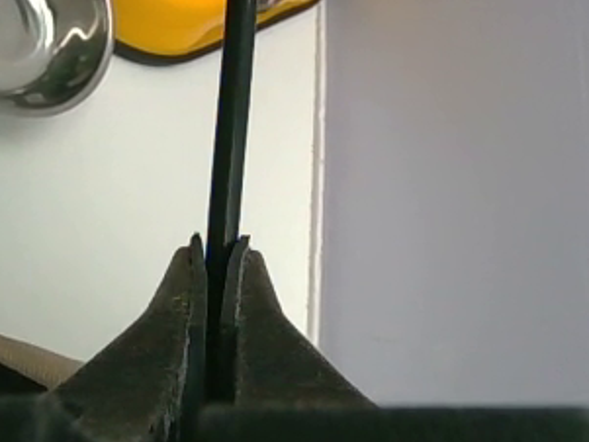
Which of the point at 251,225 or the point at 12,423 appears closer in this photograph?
the point at 12,423

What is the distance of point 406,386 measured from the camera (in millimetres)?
633

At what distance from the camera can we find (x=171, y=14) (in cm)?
52.9

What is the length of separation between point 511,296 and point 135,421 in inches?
21.58

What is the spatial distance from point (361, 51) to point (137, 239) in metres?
0.308

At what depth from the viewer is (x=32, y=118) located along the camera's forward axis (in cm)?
47.5

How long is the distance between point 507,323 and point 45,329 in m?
0.334

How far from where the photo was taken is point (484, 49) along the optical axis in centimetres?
64.4

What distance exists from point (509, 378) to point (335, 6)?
38.9 cm

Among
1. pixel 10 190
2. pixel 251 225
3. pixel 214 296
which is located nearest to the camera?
pixel 214 296

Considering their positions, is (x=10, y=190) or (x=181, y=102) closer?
(x=10, y=190)

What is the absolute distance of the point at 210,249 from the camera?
14.1 cm

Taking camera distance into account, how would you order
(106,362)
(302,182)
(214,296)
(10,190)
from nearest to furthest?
(106,362)
(214,296)
(10,190)
(302,182)

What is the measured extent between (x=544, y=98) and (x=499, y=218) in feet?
0.326

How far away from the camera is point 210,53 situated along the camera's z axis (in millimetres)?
615

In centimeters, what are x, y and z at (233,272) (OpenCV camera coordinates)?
(-1.0, 0.9, 13.2)

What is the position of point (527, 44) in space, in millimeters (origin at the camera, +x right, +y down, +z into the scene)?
(187, -143, 620)

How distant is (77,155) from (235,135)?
1.258 feet

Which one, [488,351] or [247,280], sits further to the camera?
[488,351]

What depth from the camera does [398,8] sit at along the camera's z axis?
70.6 cm

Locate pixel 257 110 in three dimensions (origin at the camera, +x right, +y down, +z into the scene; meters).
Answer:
(-0.032, -0.095, 0.655)

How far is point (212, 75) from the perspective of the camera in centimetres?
61.3

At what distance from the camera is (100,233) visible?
1.677 ft
